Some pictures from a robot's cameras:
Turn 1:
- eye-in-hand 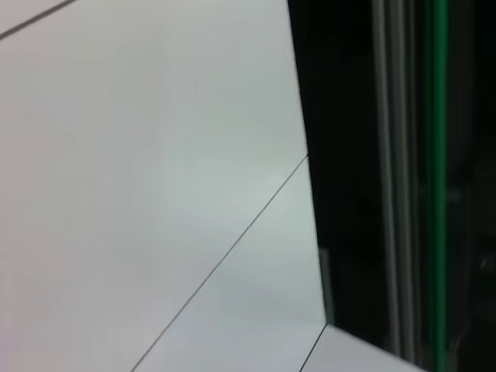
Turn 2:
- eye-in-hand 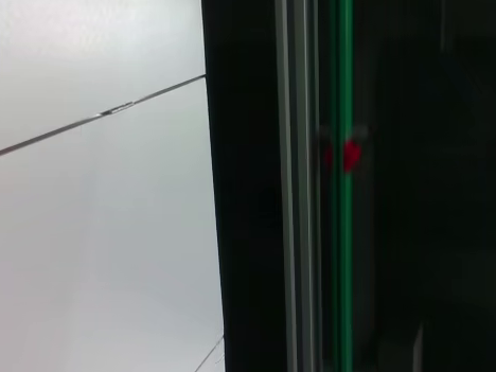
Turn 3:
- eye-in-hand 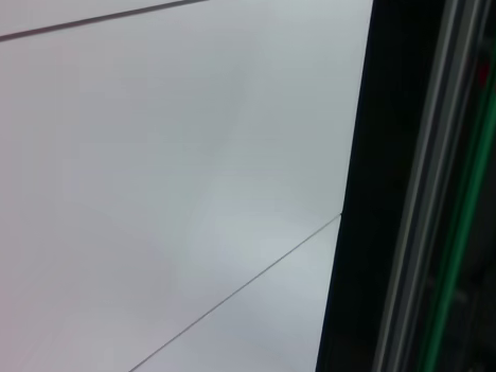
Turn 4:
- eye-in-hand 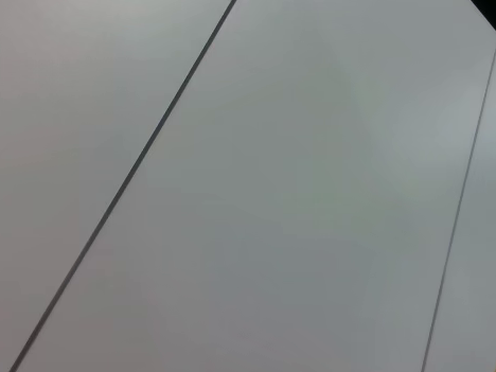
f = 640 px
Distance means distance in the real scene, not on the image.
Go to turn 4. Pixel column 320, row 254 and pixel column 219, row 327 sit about fourteen centimetres from each other.
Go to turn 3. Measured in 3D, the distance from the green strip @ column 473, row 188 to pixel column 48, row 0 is one hundred ninety-five centimetres.
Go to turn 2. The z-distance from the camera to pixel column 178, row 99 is seventy-nine centimetres.
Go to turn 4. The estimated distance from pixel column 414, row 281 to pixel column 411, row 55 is thirty centimetres.
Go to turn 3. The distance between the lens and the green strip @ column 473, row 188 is two hundred nineteen centimetres.
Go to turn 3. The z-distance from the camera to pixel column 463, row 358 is two hundred sixty centimetres.
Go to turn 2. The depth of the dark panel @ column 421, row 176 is two hundred thirty centimetres.
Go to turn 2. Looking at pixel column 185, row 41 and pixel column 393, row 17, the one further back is pixel column 393, row 17.
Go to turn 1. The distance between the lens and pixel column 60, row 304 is sixty-two centimetres.
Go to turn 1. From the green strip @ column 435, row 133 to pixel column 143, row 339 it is one hundred seventy-six centimetres.
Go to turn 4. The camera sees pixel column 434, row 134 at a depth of eighty-two centimetres.
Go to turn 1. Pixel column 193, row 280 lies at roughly eighty centimetres from the camera.
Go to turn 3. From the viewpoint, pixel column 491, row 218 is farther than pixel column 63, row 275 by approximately one hundred eighty-one centimetres.
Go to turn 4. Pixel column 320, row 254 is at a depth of sixty-five centimetres.
